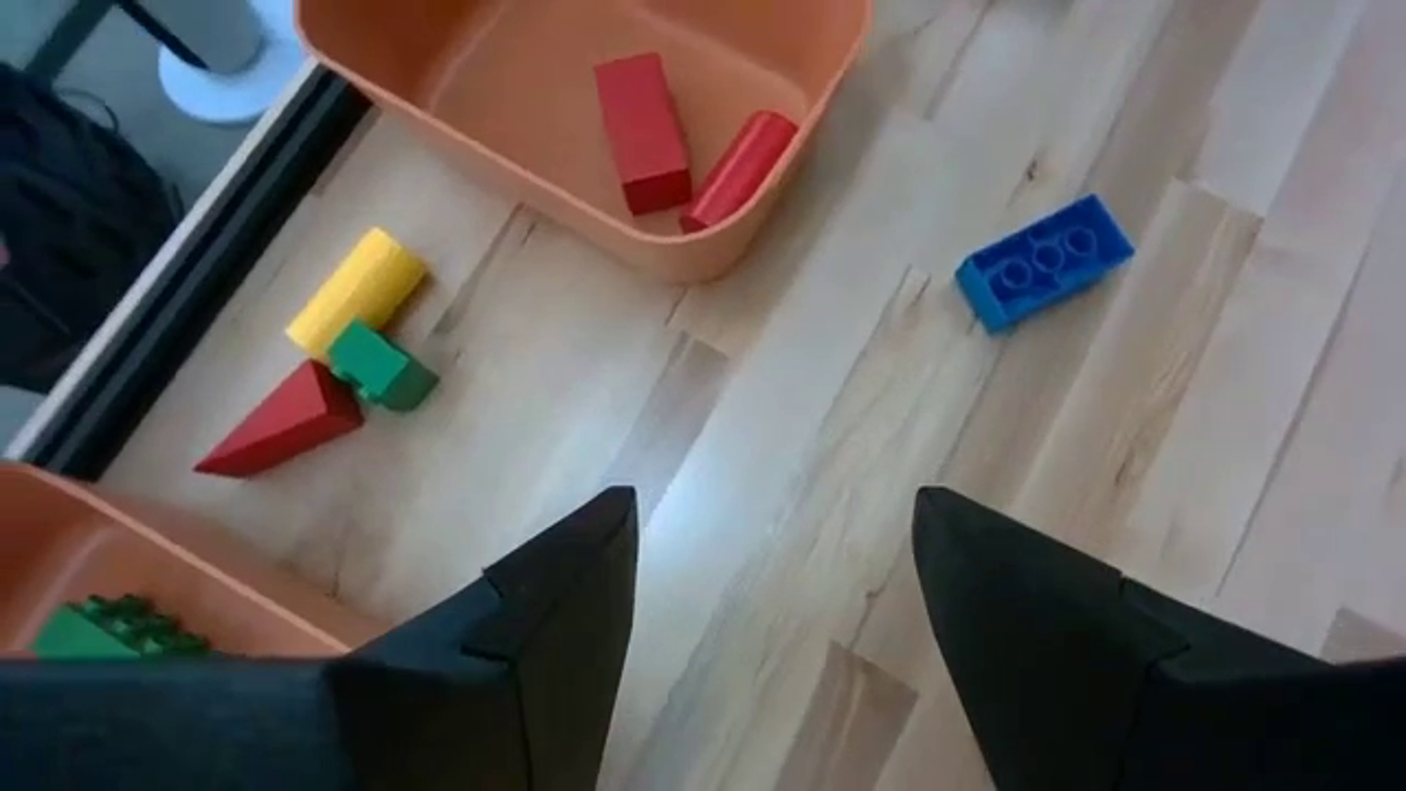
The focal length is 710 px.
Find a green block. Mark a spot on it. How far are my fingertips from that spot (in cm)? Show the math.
Where the fingertips would meet: at (775, 526), depth ≈ 11.0 cm
Green block: at (392, 383), depth ≈ 29.3 cm
Ahead = object depth - fingertip depth = 29.3 - 11.0 = 18.3 cm
Right of the fingertips ≈ -14.1 cm
Down from the fingertips ≈ -2.7 cm
Distance = sqrt(ahead^2 + right^2 + down^2) = sqrt(18.3^2 + (-14.1)^2 + (-2.7)^2) = 23.3 cm
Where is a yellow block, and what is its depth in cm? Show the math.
Location: (374, 282)
Edges: (310, 356), (401, 247)
Size in the image = sqrt((401 - 310)^2 + (356 - 247)^2) = 142 px
Real size ≈ 6.0 cm
Distance = focal length * real size / size in the image = 710 * 6.0 / 142 = 30.0 cm
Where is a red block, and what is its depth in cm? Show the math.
Location: (631, 86)
Edges: (624, 59), (665, 208)
Size in the image = sqrt((665 - 624)^2 + (208 - 59)^2) = 155 px
Real size ≈ 6.8 cm
Distance = focal length * real size / size in the image = 710 * 6.8 / 155 = 31.1 cm
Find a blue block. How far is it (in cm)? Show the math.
Location: (1057, 255)
Edges: (970, 301), (1116, 226)
Size in the image = sqrt((1116 - 970)^2 + (301 - 226)^2) = 164 px
Real size ≈ 6.9 cm
Distance = focal length * real size / size in the image = 710 * 6.9 / 164 = 29.9 cm
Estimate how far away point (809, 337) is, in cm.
32.0
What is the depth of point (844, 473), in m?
0.306
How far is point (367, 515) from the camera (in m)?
0.310
